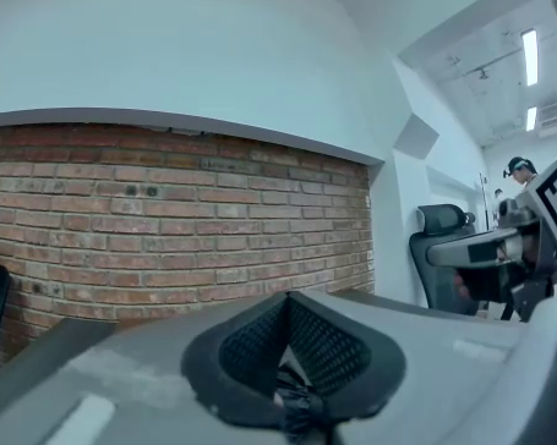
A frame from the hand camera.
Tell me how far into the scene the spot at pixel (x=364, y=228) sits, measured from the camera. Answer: 96.6 centimetres
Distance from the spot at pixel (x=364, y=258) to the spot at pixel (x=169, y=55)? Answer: 126.5 centimetres
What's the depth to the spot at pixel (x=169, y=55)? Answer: 42.7 centimetres
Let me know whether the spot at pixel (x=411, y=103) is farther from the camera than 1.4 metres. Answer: no
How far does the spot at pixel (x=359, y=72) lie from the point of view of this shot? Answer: 86.1 centimetres
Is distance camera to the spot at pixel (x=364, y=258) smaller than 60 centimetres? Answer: no
